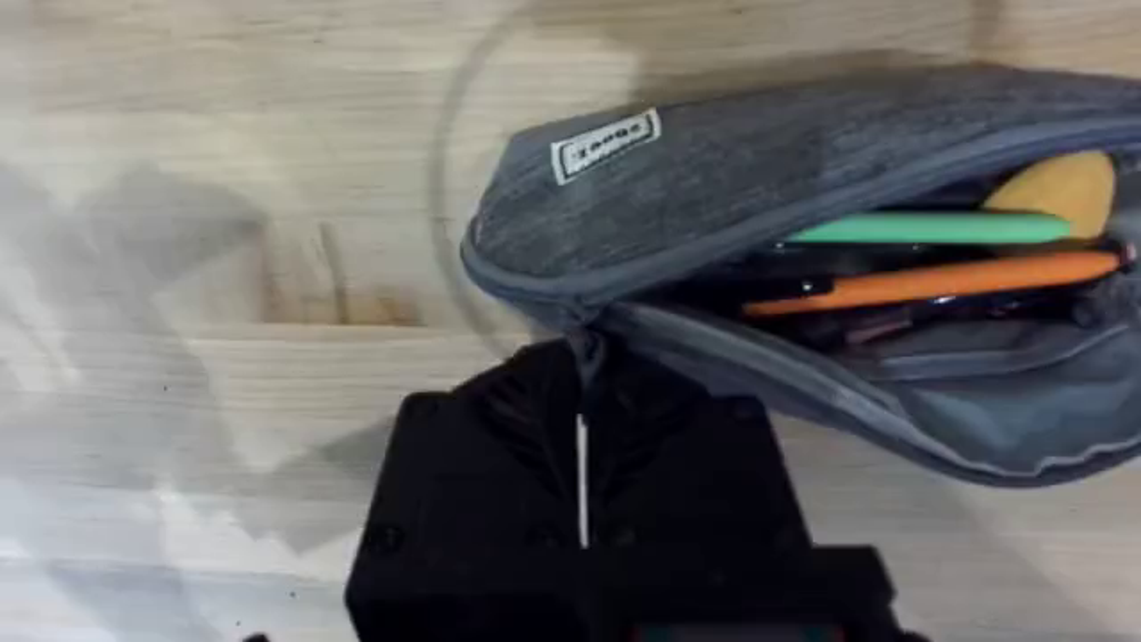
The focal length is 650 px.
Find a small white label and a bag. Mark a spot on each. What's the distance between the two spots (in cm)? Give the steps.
Small white label: pixel (596, 145), depth ≈ 22.2 cm
Bag: pixel (639, 195), depth ≈ 21.2 cm
Difference across the image ≈ 2.3 cm
Depth difference = 22.2 − 21.2 = 1.0 cm
Straight-line distance = √(difference across the image² + depth difference²) = √(2.3² + 1.0²) = 2.5 cm
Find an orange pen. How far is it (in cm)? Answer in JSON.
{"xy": [1020, 273], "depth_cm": 21.5}
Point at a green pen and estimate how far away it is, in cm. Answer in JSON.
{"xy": [933, 229], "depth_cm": 21.6}
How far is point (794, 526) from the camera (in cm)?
11.3
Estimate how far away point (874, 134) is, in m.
0.20
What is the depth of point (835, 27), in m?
0.23
